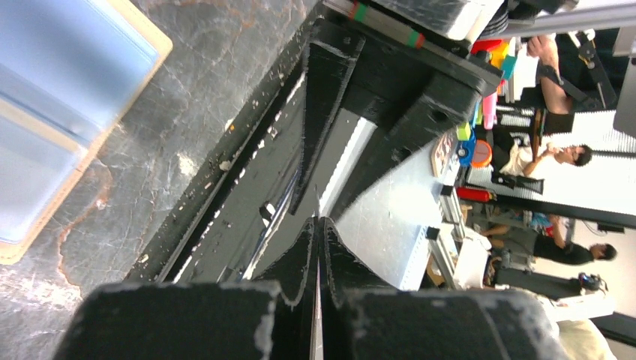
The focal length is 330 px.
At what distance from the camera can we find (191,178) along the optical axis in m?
0.249

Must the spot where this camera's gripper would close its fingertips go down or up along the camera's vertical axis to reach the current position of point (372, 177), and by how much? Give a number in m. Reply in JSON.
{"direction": "up", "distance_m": 0.021}

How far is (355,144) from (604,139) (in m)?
3.659

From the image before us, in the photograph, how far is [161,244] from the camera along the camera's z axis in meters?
0.242

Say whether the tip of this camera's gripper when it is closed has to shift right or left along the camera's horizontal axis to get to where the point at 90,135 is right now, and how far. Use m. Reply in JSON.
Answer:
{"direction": "left", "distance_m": 0.132}

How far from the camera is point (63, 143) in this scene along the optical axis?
17.5 centimetres

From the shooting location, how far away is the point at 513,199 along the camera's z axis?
3.430 m

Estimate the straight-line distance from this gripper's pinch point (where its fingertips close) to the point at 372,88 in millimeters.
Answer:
74

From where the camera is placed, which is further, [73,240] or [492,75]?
[73,240]

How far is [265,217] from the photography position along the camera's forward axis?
315mm

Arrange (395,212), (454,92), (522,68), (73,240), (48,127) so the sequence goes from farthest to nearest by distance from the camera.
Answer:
(522,68) > (395,212) > (73,240) > (48,127) > (454,92)

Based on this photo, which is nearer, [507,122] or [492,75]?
[492,75]

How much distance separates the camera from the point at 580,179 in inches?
125.63

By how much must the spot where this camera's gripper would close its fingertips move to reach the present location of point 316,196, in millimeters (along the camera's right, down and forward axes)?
(-5, -1, 224)

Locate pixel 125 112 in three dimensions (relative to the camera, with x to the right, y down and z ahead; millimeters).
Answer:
(-124, -43, 202)

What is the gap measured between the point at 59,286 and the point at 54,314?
0.017m

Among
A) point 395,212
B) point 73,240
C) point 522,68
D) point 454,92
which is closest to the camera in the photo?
point 454,92

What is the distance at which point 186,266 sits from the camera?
254 mm

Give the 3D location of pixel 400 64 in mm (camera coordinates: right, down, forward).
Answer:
(33, -49, 136)

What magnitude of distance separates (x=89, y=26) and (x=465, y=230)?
0.953 m

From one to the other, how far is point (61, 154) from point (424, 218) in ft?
2.112

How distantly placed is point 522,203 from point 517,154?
52.0cm

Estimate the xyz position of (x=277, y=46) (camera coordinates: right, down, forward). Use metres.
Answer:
(-0.043, -0.124, 0.298)

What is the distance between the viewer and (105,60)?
0.184 m

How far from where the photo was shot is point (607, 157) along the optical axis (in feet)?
10.052

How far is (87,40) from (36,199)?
0.292ft

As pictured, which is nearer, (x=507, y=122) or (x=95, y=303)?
(x=95, y=303)
